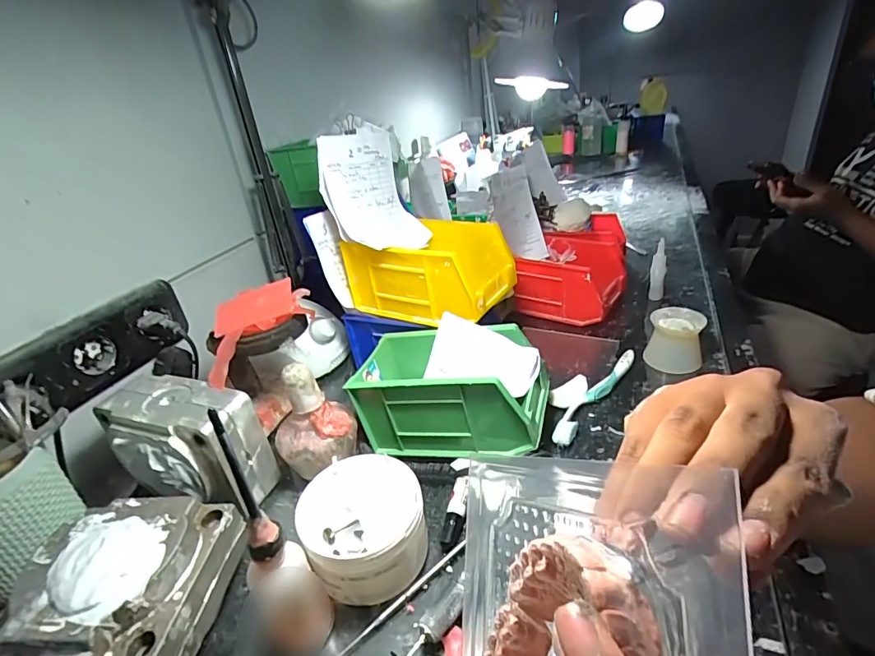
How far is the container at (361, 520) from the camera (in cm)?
36.3
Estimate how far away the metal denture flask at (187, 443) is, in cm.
42.3
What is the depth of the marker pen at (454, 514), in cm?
38.9
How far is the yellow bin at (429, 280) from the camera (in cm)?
53.2
